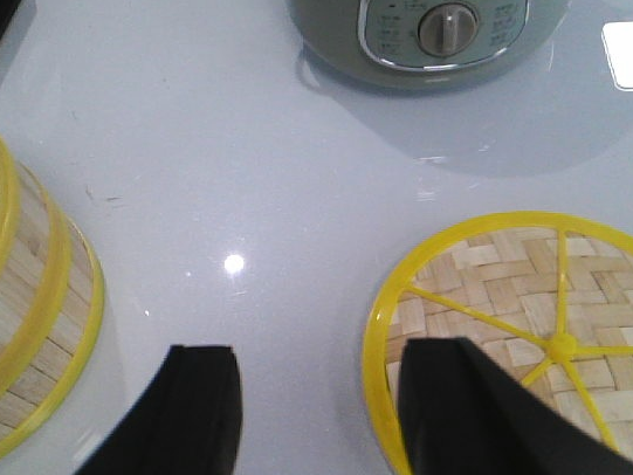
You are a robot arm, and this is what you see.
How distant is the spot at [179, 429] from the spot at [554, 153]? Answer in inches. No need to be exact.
around 17in
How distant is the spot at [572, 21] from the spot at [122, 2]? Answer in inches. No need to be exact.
around 17in
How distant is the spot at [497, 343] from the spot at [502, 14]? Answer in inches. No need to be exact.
around 9in
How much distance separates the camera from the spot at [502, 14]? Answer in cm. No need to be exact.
around 40cm
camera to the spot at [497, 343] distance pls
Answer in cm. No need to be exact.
around 34cm
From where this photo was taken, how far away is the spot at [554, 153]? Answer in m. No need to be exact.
around 0.45m
